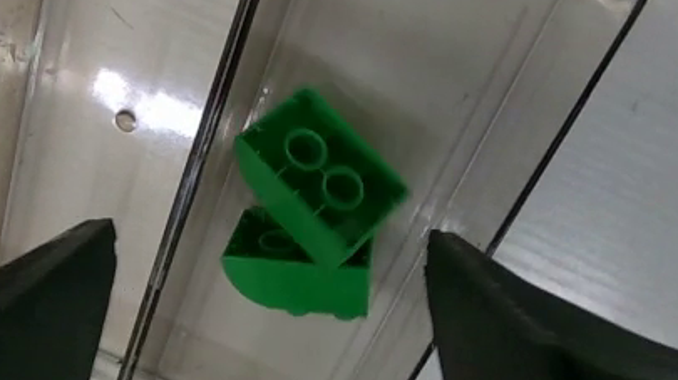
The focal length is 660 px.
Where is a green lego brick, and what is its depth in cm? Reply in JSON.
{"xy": [310, 169], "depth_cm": 19.3}
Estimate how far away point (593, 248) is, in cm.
22.1
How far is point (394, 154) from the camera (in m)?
0.22
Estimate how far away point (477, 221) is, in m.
0.23
